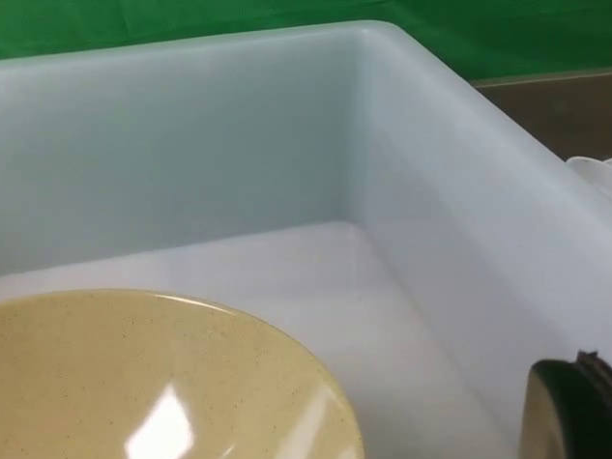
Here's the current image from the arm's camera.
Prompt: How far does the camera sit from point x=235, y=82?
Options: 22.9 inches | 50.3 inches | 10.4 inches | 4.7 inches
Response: 22.9 inches

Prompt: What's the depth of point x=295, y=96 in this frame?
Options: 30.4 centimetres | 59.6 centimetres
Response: 59.6 centimetres

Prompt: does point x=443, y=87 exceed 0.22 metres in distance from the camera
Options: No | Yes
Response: Yes

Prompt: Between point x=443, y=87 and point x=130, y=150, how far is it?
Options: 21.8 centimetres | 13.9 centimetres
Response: 21.8 centimetres

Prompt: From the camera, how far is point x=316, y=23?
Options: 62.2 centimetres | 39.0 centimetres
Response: 62.2 centimetres

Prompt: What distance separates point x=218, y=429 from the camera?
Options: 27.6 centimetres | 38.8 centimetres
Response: 38.8 centimetres

